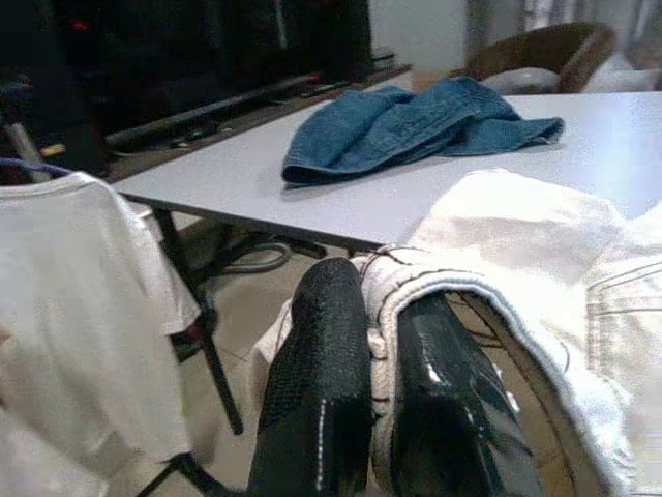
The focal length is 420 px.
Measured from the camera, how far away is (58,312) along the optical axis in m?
0.68

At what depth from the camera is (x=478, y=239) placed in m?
0.32

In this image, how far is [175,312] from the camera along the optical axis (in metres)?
0.68

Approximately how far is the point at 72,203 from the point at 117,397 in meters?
0.37

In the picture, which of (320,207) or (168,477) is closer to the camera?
(320,207)

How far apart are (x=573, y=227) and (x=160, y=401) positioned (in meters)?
0.77

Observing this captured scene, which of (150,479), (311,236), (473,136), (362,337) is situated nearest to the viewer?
(362,337)

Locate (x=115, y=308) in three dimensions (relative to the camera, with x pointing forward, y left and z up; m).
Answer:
(0.697, 0.364, -0.097)

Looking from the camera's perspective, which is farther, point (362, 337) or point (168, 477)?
point (168, 477)

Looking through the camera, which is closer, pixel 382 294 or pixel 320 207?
pixel 382 294

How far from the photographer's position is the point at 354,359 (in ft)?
0.20

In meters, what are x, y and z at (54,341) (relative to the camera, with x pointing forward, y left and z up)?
(0.696, 0.466, -0.152)

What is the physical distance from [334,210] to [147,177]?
0.43 m

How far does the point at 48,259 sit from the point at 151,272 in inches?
6.37

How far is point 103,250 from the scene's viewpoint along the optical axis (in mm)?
653

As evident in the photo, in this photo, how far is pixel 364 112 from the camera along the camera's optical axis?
24.80 inches

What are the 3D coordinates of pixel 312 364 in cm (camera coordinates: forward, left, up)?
(6.1, 0.3, -1.7)

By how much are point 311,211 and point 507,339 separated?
433mm

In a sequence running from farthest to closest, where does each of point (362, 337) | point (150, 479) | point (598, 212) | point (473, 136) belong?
1. point (150, 479)
2. point (473, 136)
3. point (598, 212)
4. point (362, 337)

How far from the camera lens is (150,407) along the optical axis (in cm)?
79.4

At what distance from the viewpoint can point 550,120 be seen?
58.6 centimetres

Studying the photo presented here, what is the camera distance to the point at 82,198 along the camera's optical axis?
62.2 cm
